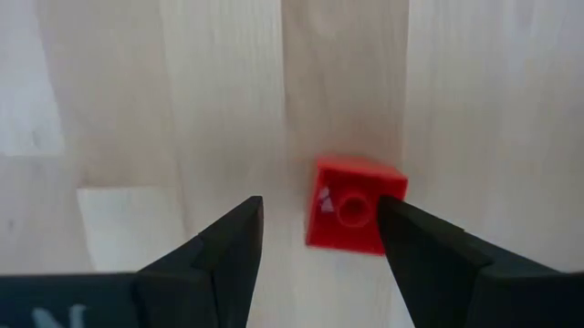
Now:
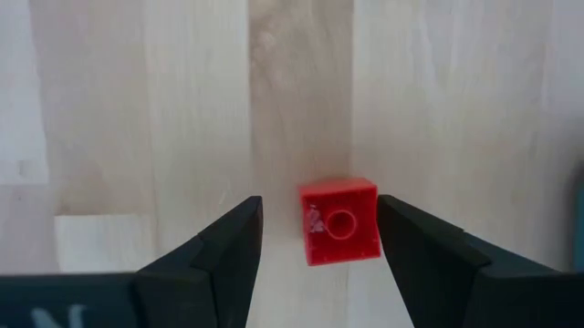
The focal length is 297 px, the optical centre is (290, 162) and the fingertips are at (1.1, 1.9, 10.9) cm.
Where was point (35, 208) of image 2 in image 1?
[55, 180]
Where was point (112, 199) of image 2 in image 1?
[133, 171]
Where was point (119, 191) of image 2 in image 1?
[140, 162]
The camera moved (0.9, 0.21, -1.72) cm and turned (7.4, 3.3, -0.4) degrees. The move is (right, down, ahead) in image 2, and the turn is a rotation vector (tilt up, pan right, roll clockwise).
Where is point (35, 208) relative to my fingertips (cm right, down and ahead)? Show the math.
Match in image 1: (55, 180)
Lens distortion: small
Corrected for the turn = (55, 180) rotated by (-7.4, -3.3, 0.4) degrees = (21, 219)
Shift in x = 21 - 35 = -14 px
Pixels from centre = 21 - 290 = -269 px
Depth = (focal length * move right - pixels from centre * move ahead) / shift = (297 * 0.9 - (-269) * (-1.72)) / (-14) = (267.3 - 462.68) / (-14) = -195.38 / (-14) = 14.0 cm
Right of the camera ≈ -12.2 cm
Down from the camera ≈ 2.2 cm
Offset = (right, down, depth) - fingertips = (-12.2, 2.2, 14.0) - (1.1, 1.9, 10.9) = (-13.3, 0.3, 3.1) cm
If I closed now, would that point be between the fingertips? no
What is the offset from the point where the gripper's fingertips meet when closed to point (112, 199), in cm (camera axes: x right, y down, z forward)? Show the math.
Match in image 1: (133, 171)
Lens distortion: small, but the parallax is too slight for a reliable depth
Depth ≈ 14.0 cm
Right of the camera = (x - centre x) * depth / focal length = (112 - 290) * 14.0 / 297 = -8.4 cm
Down from the camera = (y - centre y) * depth / focal length = (199 - 162) * 14.0 / 297 = 1.7 cm
Offset = (right, down, depth) - fingertips = (-8.4, 1.7, 14.0) - (1.1, 1.9, 10.9) = (-9.5, -0.2, 3.1) cm
If I closed now, would that point be between the fingertips? no
